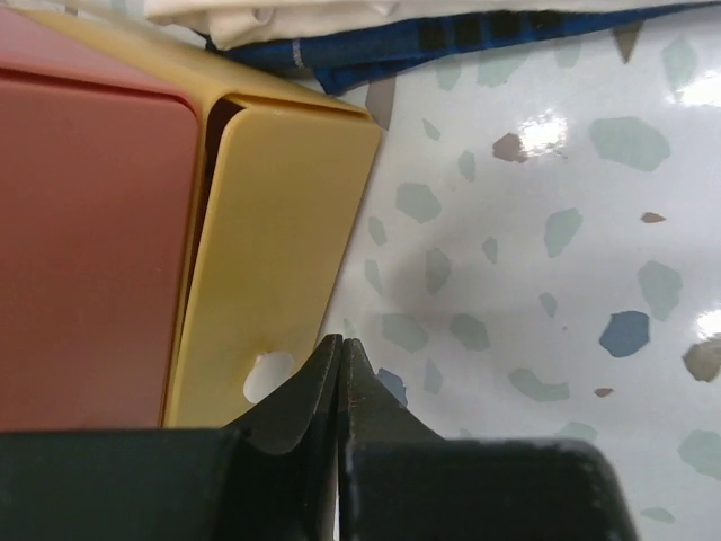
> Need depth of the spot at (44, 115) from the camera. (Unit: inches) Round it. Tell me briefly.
In camera coordinates, the spot at (44, 115) has a depth of 3 inches.
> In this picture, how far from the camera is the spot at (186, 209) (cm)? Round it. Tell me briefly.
The range from the camera to the spot at (186, 209) is 10 centimetres.
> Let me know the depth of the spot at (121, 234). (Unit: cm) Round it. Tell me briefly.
The distance from the camera to the spot at (121, 234) is 9 centimetres.
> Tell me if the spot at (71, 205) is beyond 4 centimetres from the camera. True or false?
true
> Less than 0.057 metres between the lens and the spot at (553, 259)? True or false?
false
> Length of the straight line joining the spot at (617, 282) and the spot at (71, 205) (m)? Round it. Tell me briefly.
The distance separating the spot at (617, 282) and the spot at (71, 205) is roughly 0.14 metres.
